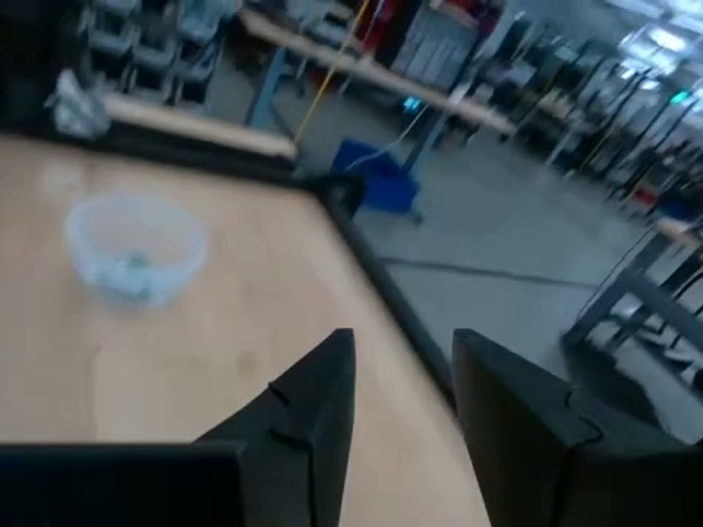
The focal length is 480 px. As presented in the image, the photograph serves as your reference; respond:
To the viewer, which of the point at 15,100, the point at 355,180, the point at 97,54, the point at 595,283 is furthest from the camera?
the point at 595,283

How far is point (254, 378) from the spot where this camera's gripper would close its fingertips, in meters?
0.29

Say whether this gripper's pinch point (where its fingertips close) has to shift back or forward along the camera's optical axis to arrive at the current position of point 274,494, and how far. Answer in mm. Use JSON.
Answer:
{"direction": "back", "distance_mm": 66}

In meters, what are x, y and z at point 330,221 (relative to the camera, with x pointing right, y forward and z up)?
(-0.029, 0.654, 0.057)

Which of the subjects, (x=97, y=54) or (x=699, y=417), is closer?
(x=97, y=54)

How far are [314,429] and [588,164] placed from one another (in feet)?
18.93

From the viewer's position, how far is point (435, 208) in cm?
339.6

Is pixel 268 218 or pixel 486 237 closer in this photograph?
pixel 268 218

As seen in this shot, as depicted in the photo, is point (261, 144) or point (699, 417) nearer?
point (261, 144)

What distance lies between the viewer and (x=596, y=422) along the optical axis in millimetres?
63

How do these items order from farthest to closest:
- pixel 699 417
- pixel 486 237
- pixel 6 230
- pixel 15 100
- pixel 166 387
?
pixel 486 237
pixel 699 417
pixel 15 100
pixel 6 230
pixel 166 387

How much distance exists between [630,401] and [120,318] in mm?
2710

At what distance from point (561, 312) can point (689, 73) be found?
3.25m

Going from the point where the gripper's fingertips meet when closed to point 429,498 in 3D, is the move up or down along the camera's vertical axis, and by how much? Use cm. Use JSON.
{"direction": "down", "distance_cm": 16.2}

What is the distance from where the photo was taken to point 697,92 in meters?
4.42

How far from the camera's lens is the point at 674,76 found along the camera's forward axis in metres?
4.56

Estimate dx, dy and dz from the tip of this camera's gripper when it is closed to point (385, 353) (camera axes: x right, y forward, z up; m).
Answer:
(0.023, 0.369, -0.072)

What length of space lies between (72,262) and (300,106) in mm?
3568

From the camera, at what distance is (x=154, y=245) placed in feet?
1.38

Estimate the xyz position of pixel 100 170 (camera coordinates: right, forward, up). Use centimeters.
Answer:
(-27.2, 51.2, 10.1)

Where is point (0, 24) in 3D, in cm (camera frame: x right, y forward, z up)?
(-33.2, 44.6, 22.6)

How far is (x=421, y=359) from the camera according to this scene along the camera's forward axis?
1.614 ft

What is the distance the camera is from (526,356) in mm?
2322

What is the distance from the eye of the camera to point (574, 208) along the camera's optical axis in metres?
4.95

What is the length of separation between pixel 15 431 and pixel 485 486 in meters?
0.29

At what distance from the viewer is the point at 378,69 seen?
240.9 centimetres

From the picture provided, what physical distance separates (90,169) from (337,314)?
30.7cm
